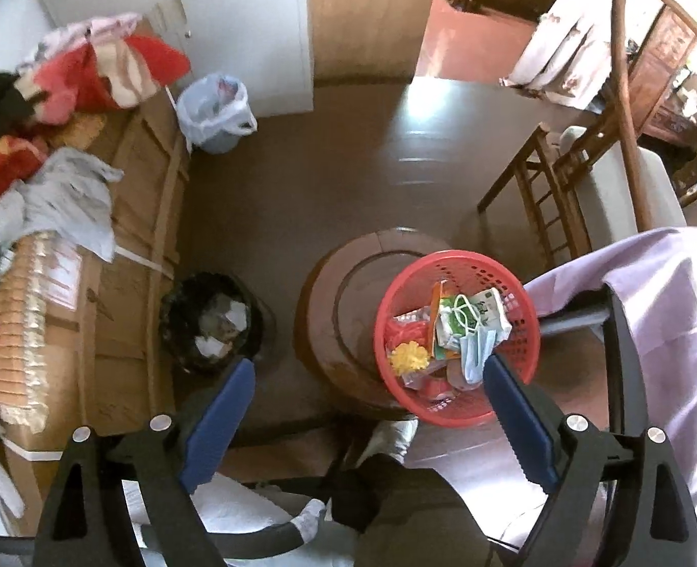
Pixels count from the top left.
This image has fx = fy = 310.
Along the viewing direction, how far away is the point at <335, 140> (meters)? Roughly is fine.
around 1.09 m

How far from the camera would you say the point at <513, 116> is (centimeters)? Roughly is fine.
around 122 cm

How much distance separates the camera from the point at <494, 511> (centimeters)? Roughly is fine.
around 75 cm

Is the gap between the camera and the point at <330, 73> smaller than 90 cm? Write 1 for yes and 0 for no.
0

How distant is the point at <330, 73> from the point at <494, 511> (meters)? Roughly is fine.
around 1.93 m

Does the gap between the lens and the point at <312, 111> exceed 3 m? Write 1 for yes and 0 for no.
0

